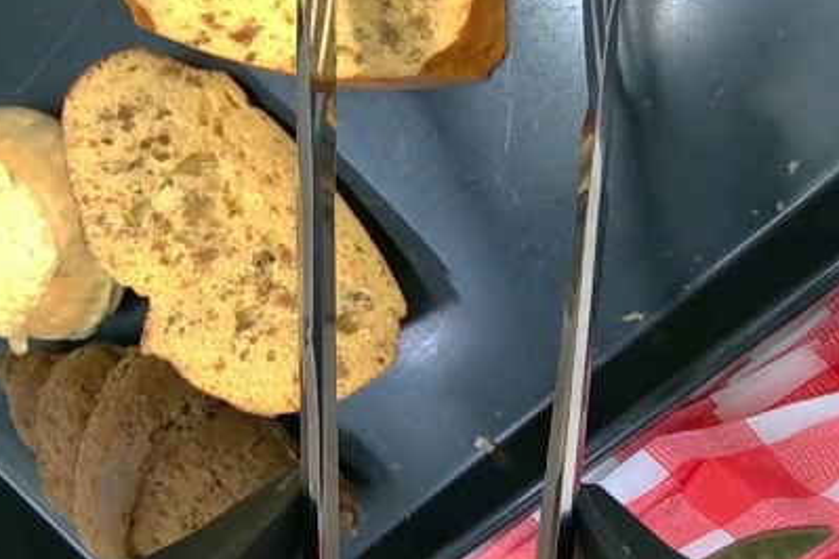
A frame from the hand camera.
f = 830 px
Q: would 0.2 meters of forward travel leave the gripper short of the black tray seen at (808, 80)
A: no
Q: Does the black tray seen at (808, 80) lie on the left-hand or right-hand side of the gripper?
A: right
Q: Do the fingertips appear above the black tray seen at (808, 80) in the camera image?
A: no
